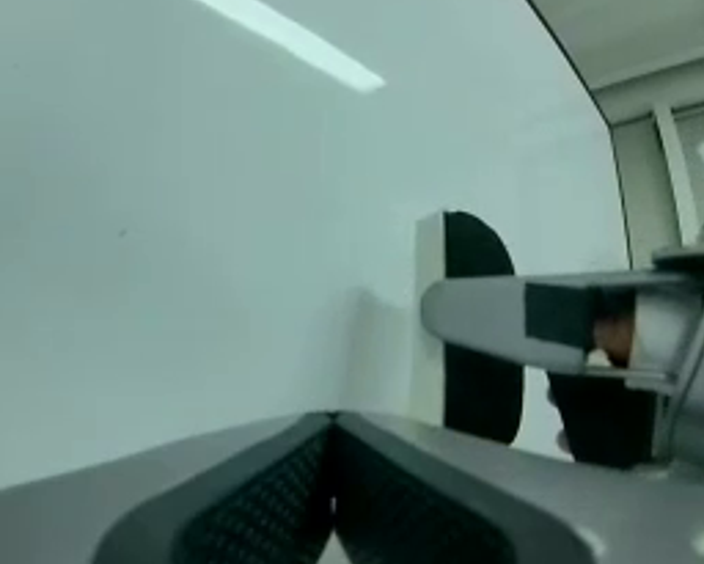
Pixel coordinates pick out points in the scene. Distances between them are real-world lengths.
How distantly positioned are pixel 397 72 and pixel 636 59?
7.969 ft

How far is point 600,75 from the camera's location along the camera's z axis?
1.987m

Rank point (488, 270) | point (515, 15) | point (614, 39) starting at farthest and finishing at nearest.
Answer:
point (614, 39), point (515, 15), point (488, 270)

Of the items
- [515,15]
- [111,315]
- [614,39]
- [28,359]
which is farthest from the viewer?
[614,39]

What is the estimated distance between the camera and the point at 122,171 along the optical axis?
0.449ft

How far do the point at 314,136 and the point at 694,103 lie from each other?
2.564m

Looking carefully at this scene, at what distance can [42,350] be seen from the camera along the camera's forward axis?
116mm

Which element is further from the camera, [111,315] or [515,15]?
[515,15]

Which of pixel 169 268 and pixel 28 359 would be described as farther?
pixel 169 268

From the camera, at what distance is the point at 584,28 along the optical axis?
1.691 meters

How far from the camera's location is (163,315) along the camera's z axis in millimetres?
147

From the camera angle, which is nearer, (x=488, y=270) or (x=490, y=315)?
(x=490, y=315)

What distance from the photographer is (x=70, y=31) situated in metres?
0.120

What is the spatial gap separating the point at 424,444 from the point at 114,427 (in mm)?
107

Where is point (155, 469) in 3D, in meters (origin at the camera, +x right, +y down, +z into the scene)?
(-0.037, 0.037, 0.074)

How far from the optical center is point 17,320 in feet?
0.365

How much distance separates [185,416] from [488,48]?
1.406 ft

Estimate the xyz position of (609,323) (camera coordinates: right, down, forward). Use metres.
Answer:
(0.083, 0.015, 0.124)

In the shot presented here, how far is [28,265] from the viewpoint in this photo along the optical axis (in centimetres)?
11.4

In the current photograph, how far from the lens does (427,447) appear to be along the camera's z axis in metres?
0.088

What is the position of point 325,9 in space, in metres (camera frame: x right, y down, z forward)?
(-0.015, -0.164, 0.217)

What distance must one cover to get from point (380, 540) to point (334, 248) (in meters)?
0.142

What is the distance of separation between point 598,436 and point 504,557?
126mm
